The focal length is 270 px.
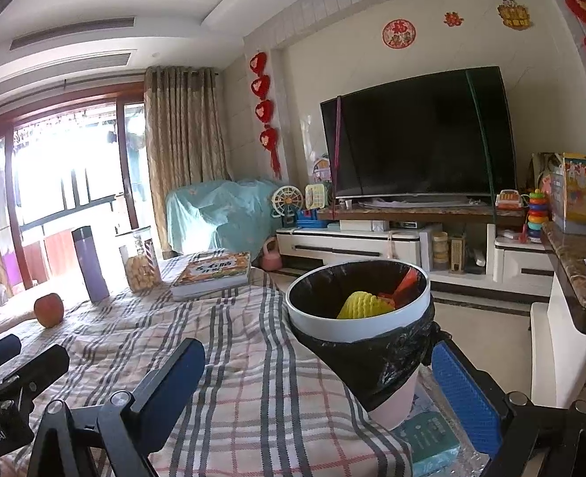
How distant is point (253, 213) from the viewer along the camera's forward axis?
6.930ft

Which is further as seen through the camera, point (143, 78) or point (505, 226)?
point (143, 78)

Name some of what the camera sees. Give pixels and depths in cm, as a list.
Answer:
- black plastic bag (373,367): 26.5 cm
- teal box (428,439): 29.6 cm

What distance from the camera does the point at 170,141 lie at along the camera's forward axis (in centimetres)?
248.1

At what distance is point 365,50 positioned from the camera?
1.579 m

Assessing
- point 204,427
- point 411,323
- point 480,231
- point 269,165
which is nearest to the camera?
point 204,427

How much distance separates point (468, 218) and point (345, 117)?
39.35 inches

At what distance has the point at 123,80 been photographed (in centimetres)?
209.1

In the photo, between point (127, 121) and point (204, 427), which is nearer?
point (204, 427)

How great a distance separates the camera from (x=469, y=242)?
1296 mm

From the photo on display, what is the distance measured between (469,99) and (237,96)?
94.68 inches

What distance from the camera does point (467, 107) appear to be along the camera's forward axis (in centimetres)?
106.2

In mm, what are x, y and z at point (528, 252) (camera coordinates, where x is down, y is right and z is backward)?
(36, 1035, -879)

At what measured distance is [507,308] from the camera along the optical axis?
0.953m

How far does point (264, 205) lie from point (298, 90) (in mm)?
1045

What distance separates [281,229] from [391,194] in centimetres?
90.9

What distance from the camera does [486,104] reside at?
3.250 ft

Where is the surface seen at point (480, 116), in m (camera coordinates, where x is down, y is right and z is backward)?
(-0.628, 0.896, -1.016)
